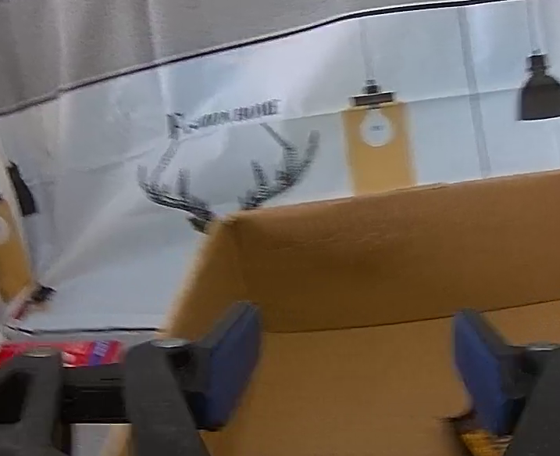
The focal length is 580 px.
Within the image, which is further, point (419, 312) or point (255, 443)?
point (419, 312)

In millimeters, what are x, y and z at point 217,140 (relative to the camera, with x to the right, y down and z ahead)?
(-62, -84, 564)

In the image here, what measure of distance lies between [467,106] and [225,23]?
253 millimetres

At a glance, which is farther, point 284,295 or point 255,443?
point 284,295

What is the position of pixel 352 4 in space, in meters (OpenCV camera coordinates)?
(0.067, -0.214, 0.528)

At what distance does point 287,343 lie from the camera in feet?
1.340

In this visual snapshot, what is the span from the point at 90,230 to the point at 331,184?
0.872 feet

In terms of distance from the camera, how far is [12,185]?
1.979ft

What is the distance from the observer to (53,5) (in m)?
0.582

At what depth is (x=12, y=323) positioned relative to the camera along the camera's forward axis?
564mm

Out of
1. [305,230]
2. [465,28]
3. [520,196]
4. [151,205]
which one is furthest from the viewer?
[151,205]

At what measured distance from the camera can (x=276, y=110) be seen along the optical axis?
549 mm

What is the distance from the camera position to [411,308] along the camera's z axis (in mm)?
388

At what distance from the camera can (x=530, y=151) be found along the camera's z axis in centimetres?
51.3

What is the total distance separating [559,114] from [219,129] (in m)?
0.332

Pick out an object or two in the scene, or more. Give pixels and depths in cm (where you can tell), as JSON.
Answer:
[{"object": "box", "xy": [442, 251], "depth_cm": 36.0}, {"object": "dark bar", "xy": [477, 443]}]

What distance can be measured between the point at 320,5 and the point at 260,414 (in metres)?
0.379

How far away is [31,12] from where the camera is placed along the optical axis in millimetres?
590
